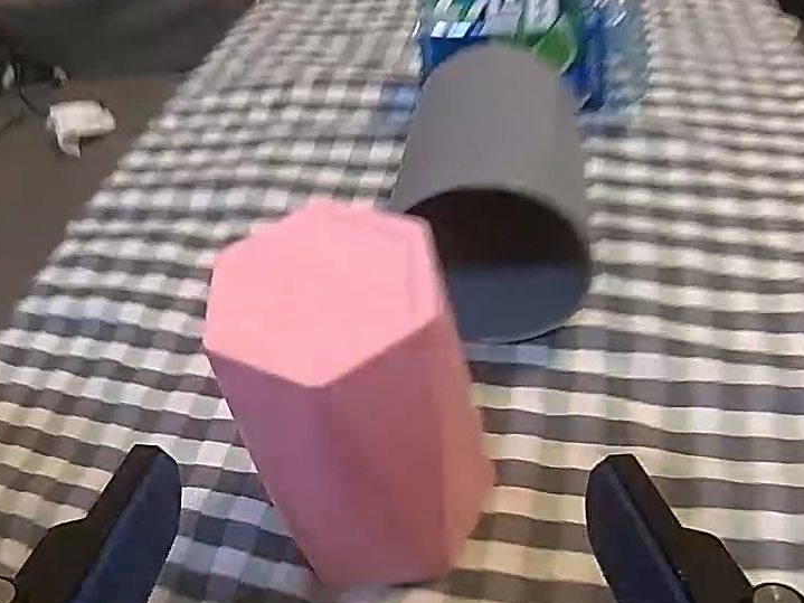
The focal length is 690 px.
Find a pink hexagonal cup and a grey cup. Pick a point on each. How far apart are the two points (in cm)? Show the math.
Pink hexagonal cup: pixel (332, 346), depth ~ 12.9 cm
Grey cup: pixel (494, 159), depth ~ 20.6 cm
Offset in the image plane ~ 6.5 cm
Depth offset = 20.6 - 12.9 = 7.7 cm
Total distance = sqrt(offset in the image plane**2 + depth offset**2) = sqrt(6.5**2 + 7.7**2) = 10.1 cm
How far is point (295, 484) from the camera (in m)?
0.15
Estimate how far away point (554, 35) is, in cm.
29.5
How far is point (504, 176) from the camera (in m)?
0.20
